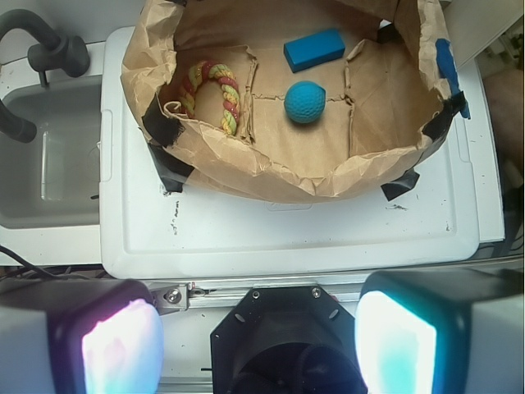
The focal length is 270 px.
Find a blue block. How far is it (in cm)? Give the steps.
Position in the image: (323, 47)
Opposite edges: (287, 59), (342, 40)
Size in pixels = sqrt((342 - 287)^2 + (59 - 40)^2) = 58 px
Physical size: about 6.5 cm
Distance = focal length * physical size / size in pixels = 270 * 6.5 / 58 = 30.3 cm
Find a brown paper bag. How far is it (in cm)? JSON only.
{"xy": [390, 110], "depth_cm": 29.2}
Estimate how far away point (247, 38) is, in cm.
30.0
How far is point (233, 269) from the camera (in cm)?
28.6
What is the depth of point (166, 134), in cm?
17.3
